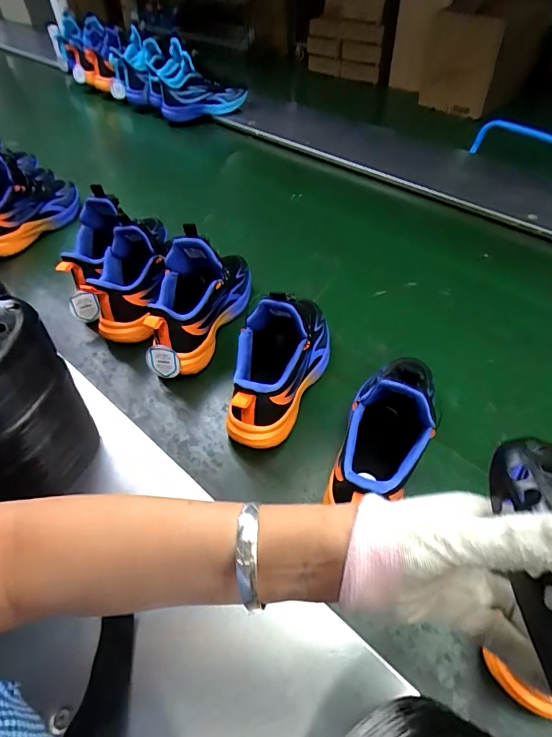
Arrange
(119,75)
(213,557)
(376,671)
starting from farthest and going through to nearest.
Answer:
(119,75)
(376,671)
(213,557)

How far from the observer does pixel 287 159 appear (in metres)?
1.09

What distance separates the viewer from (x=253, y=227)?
96.4 cm

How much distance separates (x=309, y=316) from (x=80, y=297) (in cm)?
35.2

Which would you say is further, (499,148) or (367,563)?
(499,148)

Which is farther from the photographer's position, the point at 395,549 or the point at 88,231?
the point at 88,231

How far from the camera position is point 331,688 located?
35.4 cm

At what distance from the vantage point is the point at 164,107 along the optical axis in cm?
124.3

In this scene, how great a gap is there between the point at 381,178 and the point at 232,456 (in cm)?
75.4

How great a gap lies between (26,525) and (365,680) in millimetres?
298

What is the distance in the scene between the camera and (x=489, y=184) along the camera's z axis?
1.54m

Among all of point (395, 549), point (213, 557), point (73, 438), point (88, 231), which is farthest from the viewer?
point (88, 231)

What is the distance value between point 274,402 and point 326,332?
0.18 meters

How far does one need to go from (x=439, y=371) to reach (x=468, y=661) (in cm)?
36.6

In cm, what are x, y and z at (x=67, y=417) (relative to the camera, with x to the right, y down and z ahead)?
(-22.0, 5.1, 44.5)

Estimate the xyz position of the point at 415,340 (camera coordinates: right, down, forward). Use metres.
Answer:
(0.223, -0.045, 0.674)

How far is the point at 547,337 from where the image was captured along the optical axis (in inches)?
25.95

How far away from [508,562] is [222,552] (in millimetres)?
147

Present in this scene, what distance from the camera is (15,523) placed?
0.26m

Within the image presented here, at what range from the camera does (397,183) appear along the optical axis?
3.138 feet

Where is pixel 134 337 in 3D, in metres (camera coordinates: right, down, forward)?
(-0.212, -0.046, 0.632)

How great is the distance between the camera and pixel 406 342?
674mm

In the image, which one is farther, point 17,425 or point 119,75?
point 119,75
